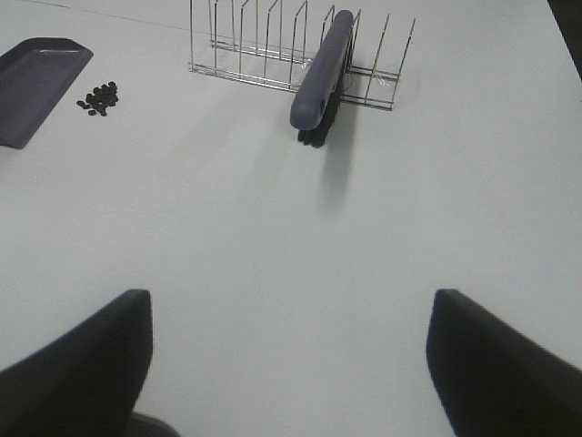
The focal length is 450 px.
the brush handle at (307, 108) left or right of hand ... right
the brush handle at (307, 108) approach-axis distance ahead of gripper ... 29.3 cm
